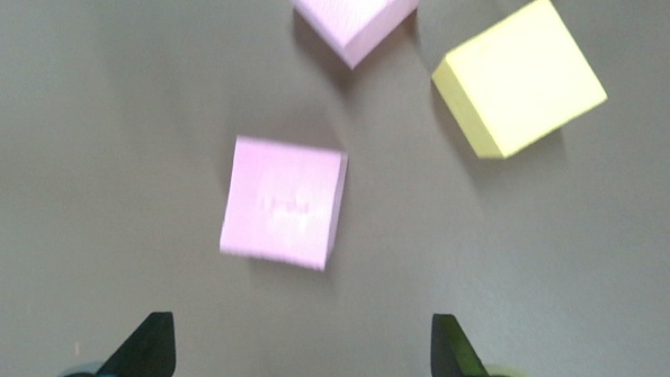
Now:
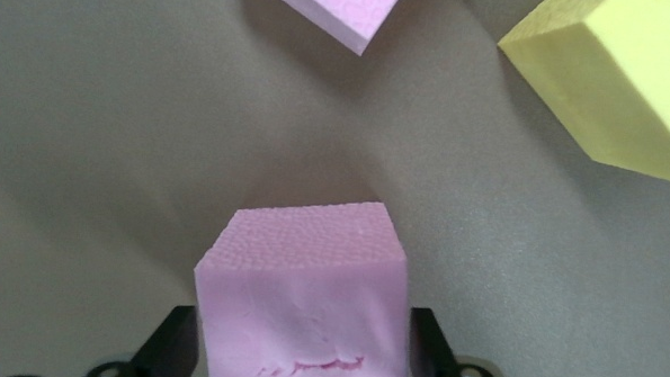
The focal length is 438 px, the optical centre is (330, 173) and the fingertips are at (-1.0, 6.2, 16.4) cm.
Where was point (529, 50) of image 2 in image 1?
[438, 78]
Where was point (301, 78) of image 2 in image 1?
[317, 75]
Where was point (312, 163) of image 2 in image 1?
[312, 122]
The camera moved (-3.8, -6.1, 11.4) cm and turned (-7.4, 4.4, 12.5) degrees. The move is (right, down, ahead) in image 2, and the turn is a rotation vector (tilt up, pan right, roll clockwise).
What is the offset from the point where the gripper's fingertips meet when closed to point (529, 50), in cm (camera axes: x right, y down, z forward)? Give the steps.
In image 1: (438, 78)
Lens distortion: small
Corrected for the turn = (438, 78) rotated by (7.4, -4.4, -12.5) degrees = (377, 1)
Disparity in x = 377 - 529 = -152 px
Pixels from centre = 377 - 330 = 47 px
Depth = (focal length * move right - pixels from centre * move ahead) / disparity = (438 * (-3.8) - 47 * 11.4) / (-152) = (-1664.4 - 535.8) / (-152) = -2200.2 / (-152) = 14.5 cm
Right of the camera = (x - centre x) * depth / focal length = (529 - 330) * 14.5 / 438 = 6.6 cm
Down from the camera = (y - centre y) * depth / focal length = (50 - 173) * 14.5 / 438 = -4.1 cm
Offset = (right, down, depth) - fingertips = (6.6, -4.1, 14.5) - (-1.0, 6.2, 16.4) = (7.6, -10.3, -1.9) cm
Would the fingertips close on that exact spot? no
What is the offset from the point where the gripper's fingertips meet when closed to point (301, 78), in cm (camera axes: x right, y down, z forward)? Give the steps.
In image 1: (317, 75)
Lens distortion: small
Corrected for the turn = (317, 75) rotated by (7.4, -4.4, -12.5) degrees = (254, 22)
Disparity in y = 22 - 78 = -56 px
Pixels from centre = 22 - 173 = -151 px
Depth = (focal length * move down - pixels from centre * move ahead) / disparity = (438 * (-6.1) - (-151) * 11.4) / (-56) = (-2671.8 - (-1721.4)) / (-56) = -950.4 / (-56) = 17.0 cm
Right of the camera = (x - centre x) * depth / focal length = (301 - 330) * 17.0 / 438 = -1.1 cm
Down from the camera = (y - centre y) * depth / focal length = (78 - 173) * 17.0 / 438 = -3.7 cm
Offset = (right, down, depth) - fingertips = (-1.1, -3.7, 17.0) - (-1.0, 6.2, 16.4) = (-0.1, -9.9, 0.6) cm
Would the fingertips close on that exact spot? no
